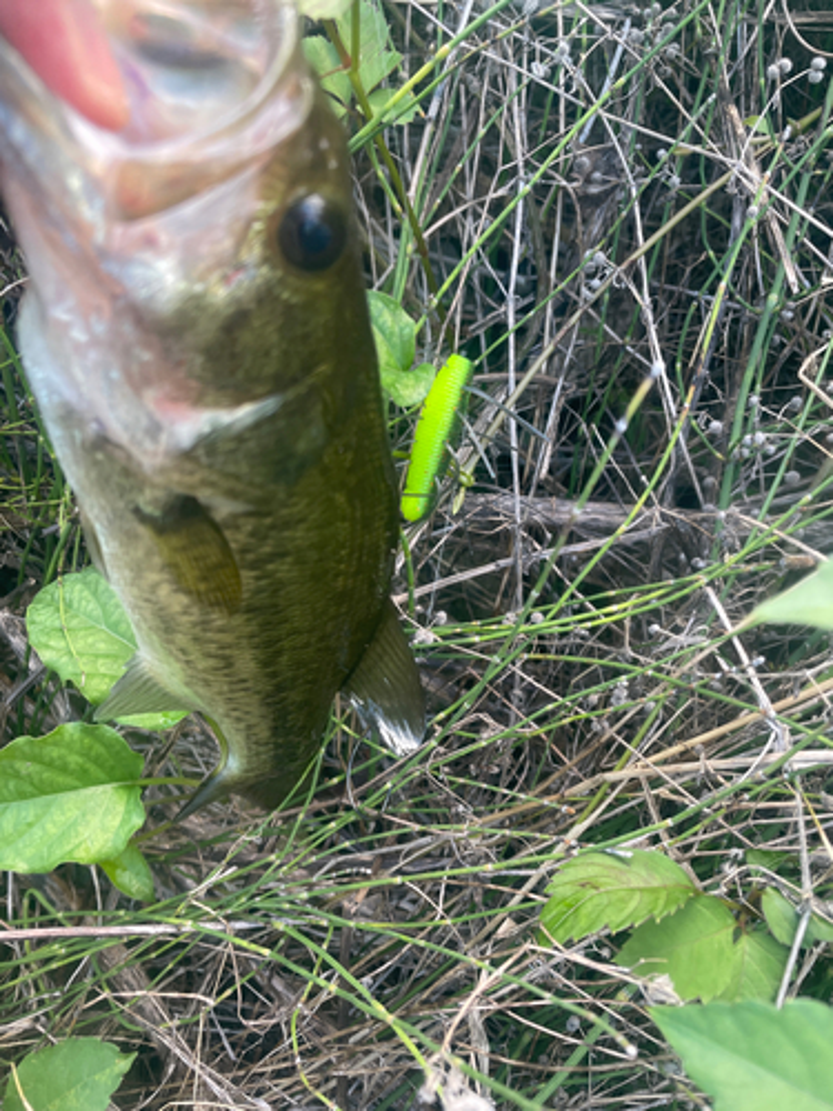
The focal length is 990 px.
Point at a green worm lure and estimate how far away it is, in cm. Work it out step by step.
Position in the image: (434, 436)
Edge pixels: (412, 518), (458, 356)
Apparent size = sqrt((458 - 412)^2 + (518 - 356)^2) = 168 px
Actual size ≈ 6.6 cm
Depth = focal length * actual size / apparent size = 990 * 6.6 / 168 = 38.9 cm
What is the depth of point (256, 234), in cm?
23.8
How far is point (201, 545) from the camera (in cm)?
28.5
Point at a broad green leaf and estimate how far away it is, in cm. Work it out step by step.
Position in the image: (87, 638)
Edge pixels: (49, 585), (147, 727)
Apparent size = sqrt((147 - 49)^2 + (727 - 585)^2) = 173 px
Actual size ≈ 6.9 cm
Depth = focal length * actual size / apparent size = 990 * 6.9 / 173 = 39.5 cm
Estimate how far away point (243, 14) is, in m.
0.22
